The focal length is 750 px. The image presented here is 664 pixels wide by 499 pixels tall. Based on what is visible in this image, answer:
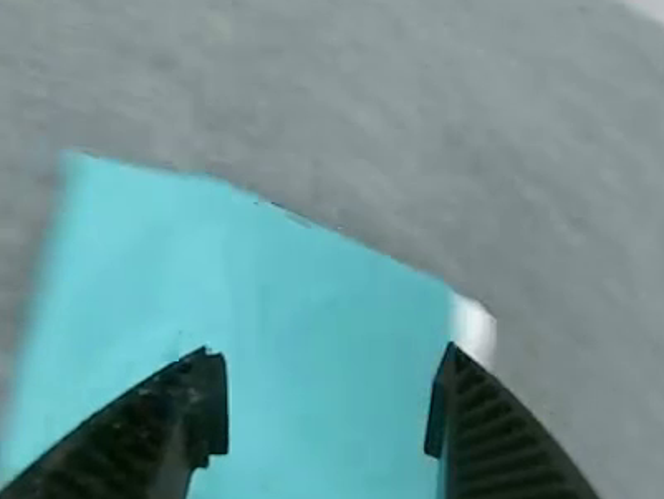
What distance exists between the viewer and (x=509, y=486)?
0.101m

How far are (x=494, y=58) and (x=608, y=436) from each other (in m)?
0.207

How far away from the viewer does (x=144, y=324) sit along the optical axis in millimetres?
274

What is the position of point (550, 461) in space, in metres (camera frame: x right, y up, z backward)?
(0.030, -0.029, -0.106)

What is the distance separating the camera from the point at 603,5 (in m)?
0.457

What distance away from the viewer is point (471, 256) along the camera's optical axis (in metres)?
0.386

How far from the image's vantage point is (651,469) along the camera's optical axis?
402mm

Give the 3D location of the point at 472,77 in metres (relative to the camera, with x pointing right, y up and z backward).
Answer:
(0.074, 0.091, -0.409)

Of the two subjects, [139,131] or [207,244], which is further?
[139,131]

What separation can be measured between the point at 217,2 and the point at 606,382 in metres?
0.274

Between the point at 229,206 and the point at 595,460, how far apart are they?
23.4cm

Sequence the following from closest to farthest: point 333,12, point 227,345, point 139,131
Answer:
point 227,345 → point 139,131 → point 333,12

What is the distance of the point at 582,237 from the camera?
41.6 centimetres

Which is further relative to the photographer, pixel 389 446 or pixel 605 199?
pixel 605 199

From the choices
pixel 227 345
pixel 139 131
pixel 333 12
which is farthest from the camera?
pixel 333 12

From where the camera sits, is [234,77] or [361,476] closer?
[361,476]

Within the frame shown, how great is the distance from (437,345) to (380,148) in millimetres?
114

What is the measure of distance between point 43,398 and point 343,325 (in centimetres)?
11.5

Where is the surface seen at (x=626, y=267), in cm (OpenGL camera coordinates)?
(15.9, -1.0, -42.3)

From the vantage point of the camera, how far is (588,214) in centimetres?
42.1

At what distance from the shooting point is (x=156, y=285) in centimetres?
27.8

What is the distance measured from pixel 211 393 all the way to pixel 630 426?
33.5 cm

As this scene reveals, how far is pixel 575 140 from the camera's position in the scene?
1.404ft
